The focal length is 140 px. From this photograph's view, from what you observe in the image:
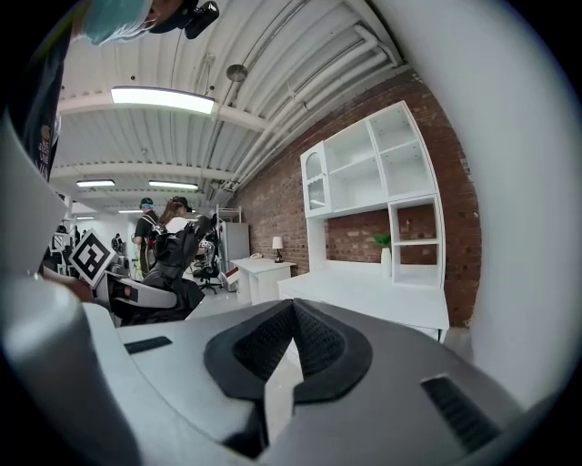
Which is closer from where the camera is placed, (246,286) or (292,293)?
(292,293)

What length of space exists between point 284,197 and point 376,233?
1472 millimetres

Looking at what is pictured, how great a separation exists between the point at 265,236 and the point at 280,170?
4.038 feet

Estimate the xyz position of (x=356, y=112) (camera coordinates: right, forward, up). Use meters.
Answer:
(0.706, 1.113, 1.296)

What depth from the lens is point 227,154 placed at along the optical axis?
2.643 m

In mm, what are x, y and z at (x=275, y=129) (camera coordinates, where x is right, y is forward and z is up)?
(-235, 1784, 1556)

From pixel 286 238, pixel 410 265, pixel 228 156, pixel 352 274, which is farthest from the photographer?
pixel 228 156

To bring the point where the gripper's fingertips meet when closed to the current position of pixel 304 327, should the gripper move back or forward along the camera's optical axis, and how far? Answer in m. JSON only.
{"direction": "back", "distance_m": 0.018}

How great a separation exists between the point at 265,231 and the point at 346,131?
208.0 cm

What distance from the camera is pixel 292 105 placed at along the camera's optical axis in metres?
1.230

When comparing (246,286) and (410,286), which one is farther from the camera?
(246,286)

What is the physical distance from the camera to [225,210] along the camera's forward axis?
11.262ft

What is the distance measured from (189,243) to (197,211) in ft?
18.688

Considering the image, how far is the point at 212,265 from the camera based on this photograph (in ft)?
9.195

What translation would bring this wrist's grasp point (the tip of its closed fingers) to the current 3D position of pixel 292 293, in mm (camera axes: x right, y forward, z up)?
(13, 806, -376)

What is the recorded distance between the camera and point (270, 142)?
189.0 centimetres

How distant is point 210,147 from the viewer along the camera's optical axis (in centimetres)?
232.1

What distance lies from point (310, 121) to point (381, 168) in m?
1.388

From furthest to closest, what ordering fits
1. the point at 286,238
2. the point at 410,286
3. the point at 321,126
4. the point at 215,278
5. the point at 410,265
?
the point at 215,278 → the point at 286,238 → the point at 321,126 → the point at 410,265 → the point at 410,286

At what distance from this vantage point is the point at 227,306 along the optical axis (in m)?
2.097

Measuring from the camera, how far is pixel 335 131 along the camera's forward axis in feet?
4.452

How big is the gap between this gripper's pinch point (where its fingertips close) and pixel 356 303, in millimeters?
649

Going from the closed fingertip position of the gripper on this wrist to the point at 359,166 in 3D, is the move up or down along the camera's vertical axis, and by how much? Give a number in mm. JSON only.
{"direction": "up", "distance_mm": 563}

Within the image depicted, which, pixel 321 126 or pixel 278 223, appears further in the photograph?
pixel 278 223

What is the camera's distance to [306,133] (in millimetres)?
1717

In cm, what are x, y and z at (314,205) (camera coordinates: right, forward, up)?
(20.5, 121.4, 24.6)

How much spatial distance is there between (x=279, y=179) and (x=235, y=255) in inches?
72.77
